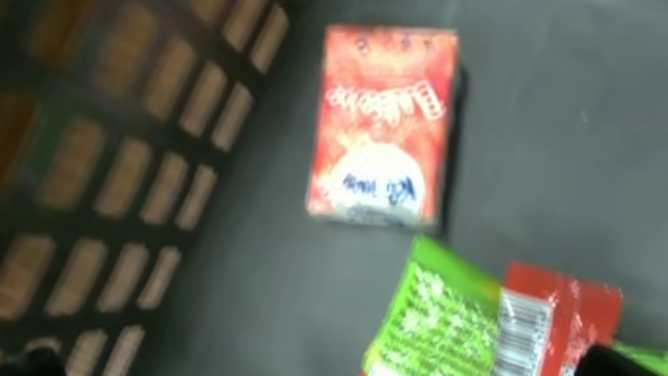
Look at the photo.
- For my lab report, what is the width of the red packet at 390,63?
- About 5.0cm across.
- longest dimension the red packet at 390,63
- Maybe 7.5cm.
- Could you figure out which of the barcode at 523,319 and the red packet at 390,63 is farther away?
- The red packet is further.
